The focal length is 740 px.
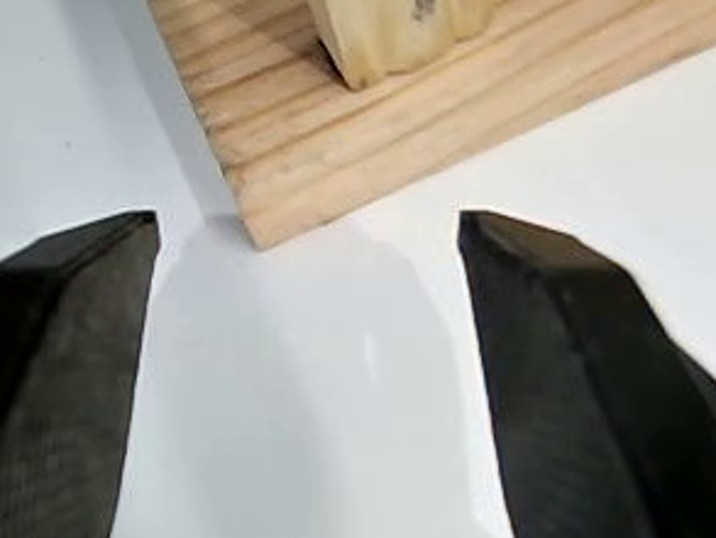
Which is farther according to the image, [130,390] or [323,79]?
[323,79]

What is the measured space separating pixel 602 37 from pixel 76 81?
5.40 inches

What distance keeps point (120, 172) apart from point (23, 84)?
0.045m

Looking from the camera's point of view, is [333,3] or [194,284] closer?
[333,3]

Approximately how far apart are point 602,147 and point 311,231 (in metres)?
0.070

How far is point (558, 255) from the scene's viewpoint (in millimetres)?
82

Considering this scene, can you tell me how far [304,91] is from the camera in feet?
0.515

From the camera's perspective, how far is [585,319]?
7.0 centimetres

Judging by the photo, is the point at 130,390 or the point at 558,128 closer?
the point at 130,390

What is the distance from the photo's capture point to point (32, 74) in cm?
20.1

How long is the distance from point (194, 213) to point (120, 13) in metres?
0.073

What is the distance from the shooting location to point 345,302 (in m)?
0.165

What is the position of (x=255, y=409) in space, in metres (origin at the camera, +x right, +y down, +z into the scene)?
(-0.021, 0.029, 0.158)

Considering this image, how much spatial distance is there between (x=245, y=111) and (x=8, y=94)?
8.5cm

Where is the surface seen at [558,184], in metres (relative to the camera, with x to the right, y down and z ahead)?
(0.046, -0.019, 0.169)

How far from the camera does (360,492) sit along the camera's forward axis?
0.150 m

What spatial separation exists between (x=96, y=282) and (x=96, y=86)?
0.441 ft

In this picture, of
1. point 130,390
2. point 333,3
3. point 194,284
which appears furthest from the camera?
point 194,284

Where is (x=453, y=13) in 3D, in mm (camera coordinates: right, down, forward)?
(19, -52, 146)

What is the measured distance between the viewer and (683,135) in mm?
170

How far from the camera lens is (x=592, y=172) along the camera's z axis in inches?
6.67

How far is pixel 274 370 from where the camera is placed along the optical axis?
0.528ft

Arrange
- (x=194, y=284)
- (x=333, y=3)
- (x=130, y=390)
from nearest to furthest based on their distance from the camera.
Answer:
(x=130, y=390) < (x=333, y=3) < (x=194, y=284)
